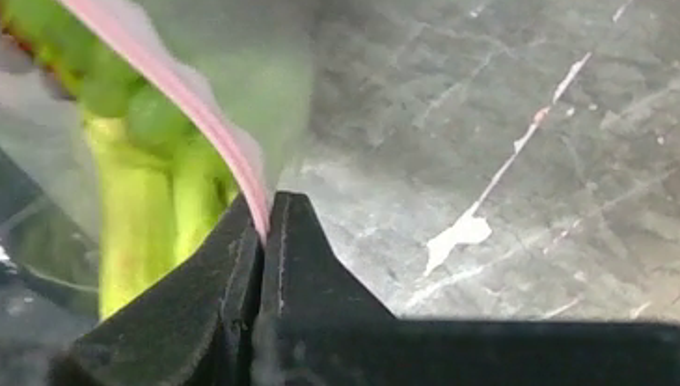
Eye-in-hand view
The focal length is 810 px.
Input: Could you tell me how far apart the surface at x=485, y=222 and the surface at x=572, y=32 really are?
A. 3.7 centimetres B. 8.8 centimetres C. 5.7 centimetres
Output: B. 8.8 centimetres
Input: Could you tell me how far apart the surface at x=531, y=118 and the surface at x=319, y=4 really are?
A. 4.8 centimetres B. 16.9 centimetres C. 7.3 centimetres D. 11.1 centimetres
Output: D. 11.1 centimetres
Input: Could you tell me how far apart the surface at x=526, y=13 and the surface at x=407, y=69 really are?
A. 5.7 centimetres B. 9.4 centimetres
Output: A. 5.7 centimetres
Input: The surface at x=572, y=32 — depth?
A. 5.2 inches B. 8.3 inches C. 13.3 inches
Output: C. 13.3 inches
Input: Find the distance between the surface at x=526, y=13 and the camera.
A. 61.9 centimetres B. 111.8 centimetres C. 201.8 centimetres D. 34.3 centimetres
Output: D. 34.3 centimetres
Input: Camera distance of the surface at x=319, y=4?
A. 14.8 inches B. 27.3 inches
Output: A. 14.8 inches
